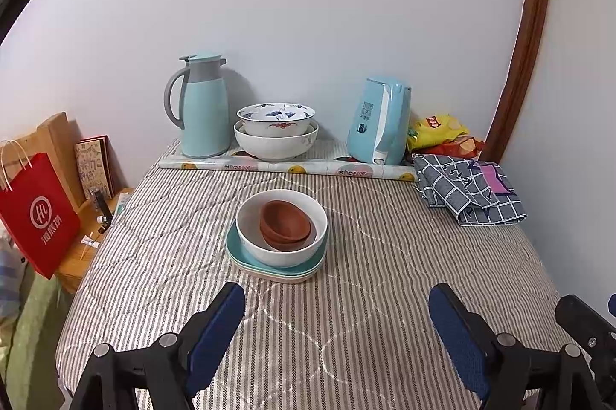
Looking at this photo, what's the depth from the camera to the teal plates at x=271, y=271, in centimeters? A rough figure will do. 32 centimeters
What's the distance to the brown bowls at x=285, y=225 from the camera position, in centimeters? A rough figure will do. 37 centimeters
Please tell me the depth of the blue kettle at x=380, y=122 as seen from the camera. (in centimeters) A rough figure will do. 54 centimeters
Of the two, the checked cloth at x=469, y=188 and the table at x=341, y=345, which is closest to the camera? the table
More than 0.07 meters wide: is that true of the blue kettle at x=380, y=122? yes
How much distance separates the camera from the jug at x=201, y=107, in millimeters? 486 millimeters
